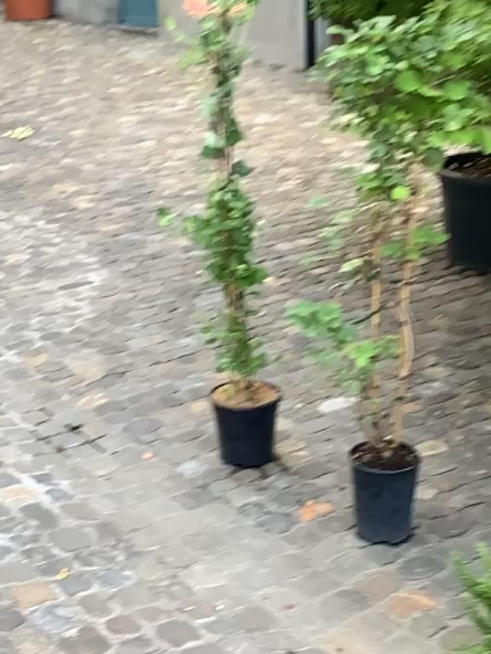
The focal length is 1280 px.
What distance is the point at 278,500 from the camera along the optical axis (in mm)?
3411

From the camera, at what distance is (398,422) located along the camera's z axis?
388cm

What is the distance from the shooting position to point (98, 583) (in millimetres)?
2973

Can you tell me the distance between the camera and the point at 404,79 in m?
2.88

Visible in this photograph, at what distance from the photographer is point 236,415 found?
11.3 ft

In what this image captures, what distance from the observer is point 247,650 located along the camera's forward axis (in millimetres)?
2727

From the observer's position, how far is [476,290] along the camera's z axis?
497 cm

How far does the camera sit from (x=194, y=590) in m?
2.96
